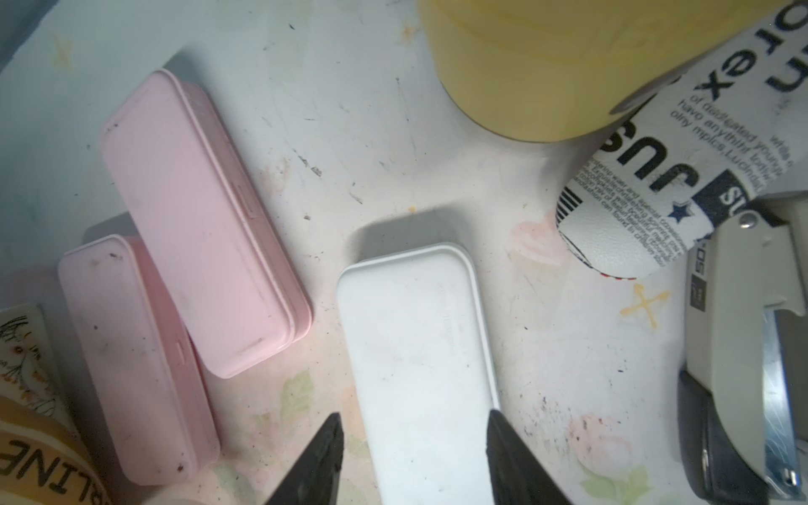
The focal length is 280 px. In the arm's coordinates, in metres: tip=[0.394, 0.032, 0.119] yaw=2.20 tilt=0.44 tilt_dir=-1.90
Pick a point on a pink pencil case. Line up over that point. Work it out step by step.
Pink pencil case: at (183, 184)
Spot straight below the gripper: (442, 337)
Offset right in the picture ≈ -0.185 m
Offset up in the picture ≈ 0.087 m
Picture right, in the arm's axes = (cos(yaw), sin(yaw)) = (cos(2.20), sin(2.20)) = (-0.589, 0.808)
Picture up, in the arm's axes = (-sin(yaw), cos(yaw)) = (-0.808, -0.589)
Move = offset right × picture right + offset up × picture up = -0.185 × (-0.589, 0.808) + 0.087 × (-0.808, -0.589) = (0.039, -0.201) m
Target = tip + move = (0.394, 0.032) + (0.039, -0.201) = (0.433, -0.169) m
Length of the move = √(0.039² + (-0.201)²) = 0.205 m
Lined up already (within 0.02 m)? 0.205 ≥ 0.02, so no
